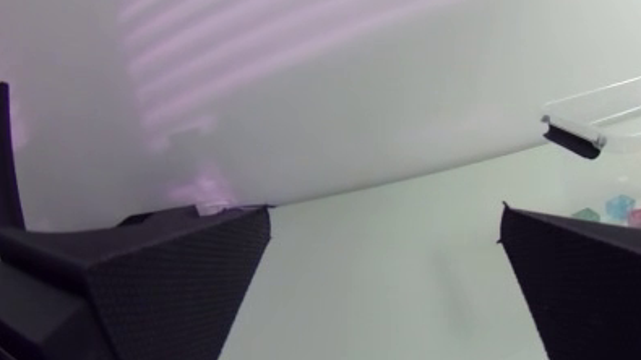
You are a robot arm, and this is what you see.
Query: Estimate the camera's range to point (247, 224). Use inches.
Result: about 3.8 inches
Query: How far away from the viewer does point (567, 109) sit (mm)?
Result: about 376 millimetres
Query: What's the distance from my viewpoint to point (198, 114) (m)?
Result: about 0.850 metres
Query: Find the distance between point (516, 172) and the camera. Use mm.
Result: about 635 millimetres
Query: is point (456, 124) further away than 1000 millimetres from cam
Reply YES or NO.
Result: NO
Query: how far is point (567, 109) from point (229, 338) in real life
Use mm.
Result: about 526 millimetres
